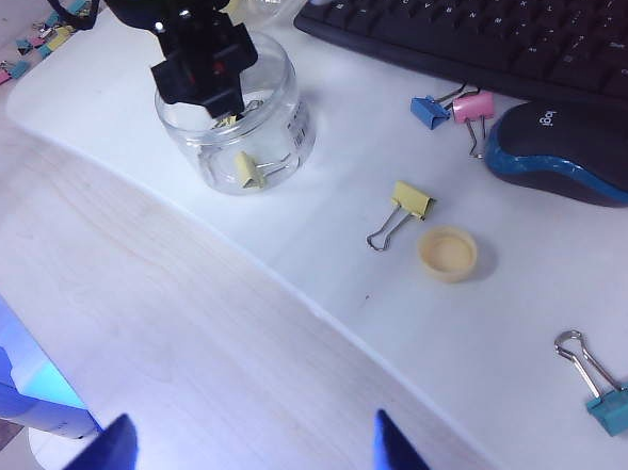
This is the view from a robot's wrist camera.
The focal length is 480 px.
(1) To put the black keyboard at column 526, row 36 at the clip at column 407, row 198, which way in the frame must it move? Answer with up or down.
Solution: down
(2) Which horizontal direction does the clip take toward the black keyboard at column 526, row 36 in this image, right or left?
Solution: right
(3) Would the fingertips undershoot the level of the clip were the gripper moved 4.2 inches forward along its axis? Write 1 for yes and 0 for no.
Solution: 1
